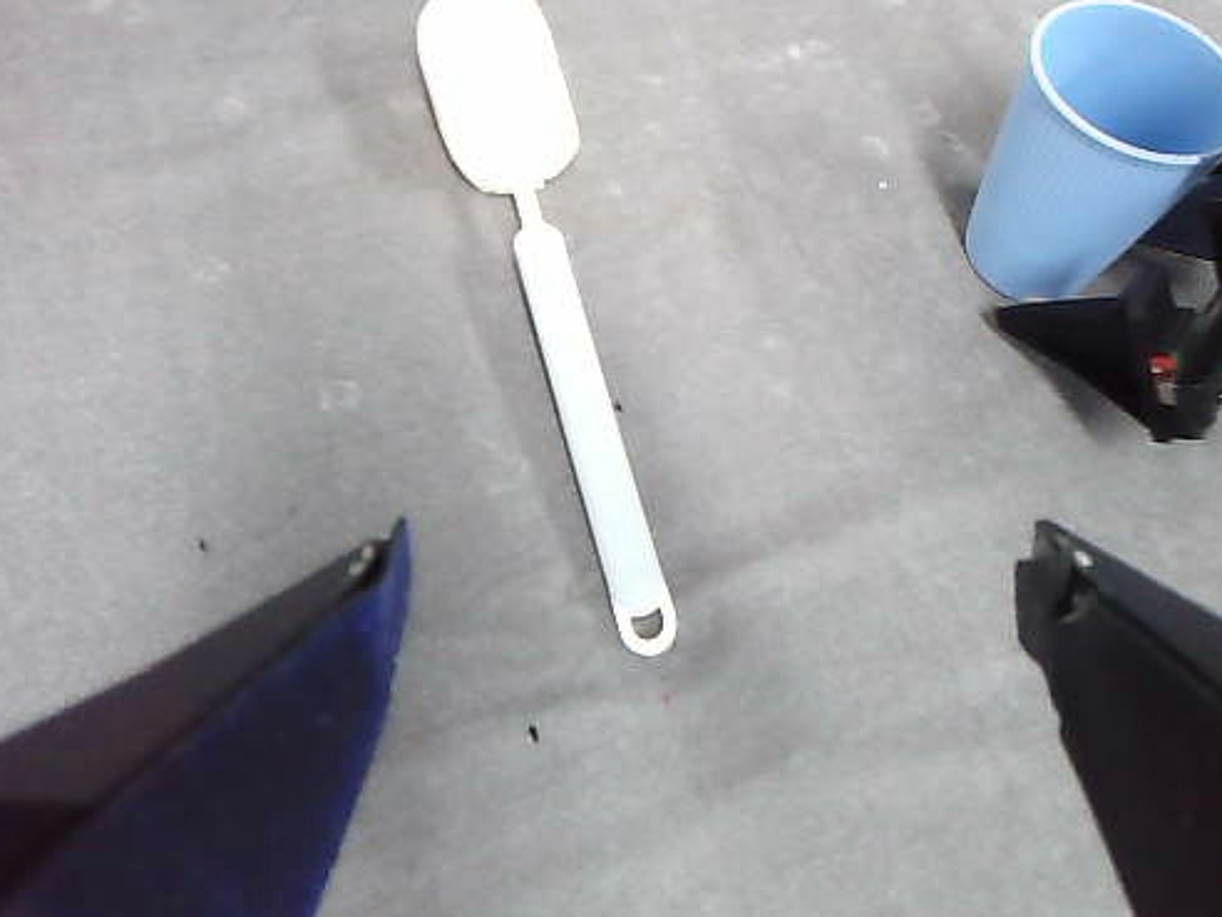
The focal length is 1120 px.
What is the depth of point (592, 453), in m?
0.39
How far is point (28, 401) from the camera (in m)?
0.38
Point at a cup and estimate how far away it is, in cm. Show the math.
Position in the image: (1096, 150)
Edge pixels: (967, 249), (1195, 28)
Span in pixels = sqrt((1195 - 967)^2 + (249 - 28)^2) = 318 px
True span ≈ 12.2 cm
Depth = focal length * true span / span in pixels = 1120 * 12.2 / 318 = 43.0 cm
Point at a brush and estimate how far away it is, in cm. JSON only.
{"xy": [547, 296], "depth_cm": 41.8}
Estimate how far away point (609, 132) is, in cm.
50.1
